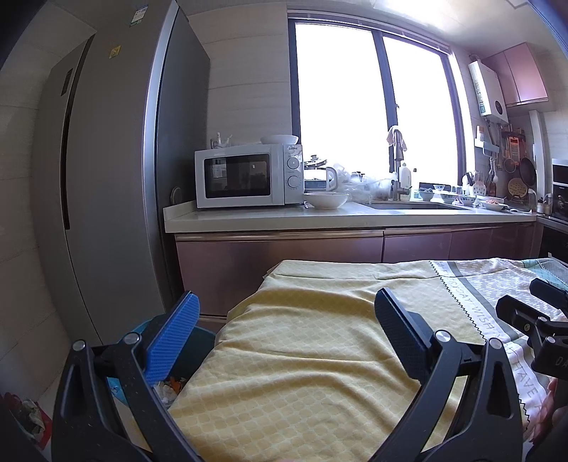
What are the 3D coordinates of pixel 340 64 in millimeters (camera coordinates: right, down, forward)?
(379, -1147, 1169)

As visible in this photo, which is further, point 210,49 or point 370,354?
point 210,49

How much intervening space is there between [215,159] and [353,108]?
988 millimetres

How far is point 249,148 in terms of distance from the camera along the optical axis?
2.659 feet

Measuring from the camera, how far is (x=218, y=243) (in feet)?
2.26

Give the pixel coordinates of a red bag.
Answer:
(28,416)

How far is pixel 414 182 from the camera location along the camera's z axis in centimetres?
120.7

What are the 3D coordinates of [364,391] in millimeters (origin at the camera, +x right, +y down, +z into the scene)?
(77, 160, 162)

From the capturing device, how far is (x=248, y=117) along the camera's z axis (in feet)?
3.70

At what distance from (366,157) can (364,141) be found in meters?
0.11

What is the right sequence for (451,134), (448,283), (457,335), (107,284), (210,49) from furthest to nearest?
(451,134) > (210,49) > (107,284) > (448,283) > (457,335)

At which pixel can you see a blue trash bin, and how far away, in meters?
(199, 341), 0.337 meters

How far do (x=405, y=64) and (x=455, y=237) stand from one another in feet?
4.67

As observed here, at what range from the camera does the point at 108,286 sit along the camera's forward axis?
61.9 centimetres

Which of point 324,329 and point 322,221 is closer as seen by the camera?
point 324,329

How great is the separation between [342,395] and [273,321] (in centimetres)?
15.5

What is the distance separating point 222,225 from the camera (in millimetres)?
676

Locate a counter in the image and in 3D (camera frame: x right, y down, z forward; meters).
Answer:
(355, 217), at (0.224, -0.041, 0.685)

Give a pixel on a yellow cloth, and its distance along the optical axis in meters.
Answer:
[312,348], 0.237 meters

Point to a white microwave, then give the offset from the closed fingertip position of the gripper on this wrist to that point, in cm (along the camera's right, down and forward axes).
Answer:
(249, 178), offset (-14.8, -24.0, 71.4)

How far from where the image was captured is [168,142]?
2.272 feet

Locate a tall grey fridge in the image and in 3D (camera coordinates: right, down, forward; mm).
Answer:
[107, 199], at (-609, -103, 553)

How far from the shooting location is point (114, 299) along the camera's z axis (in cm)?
63.2
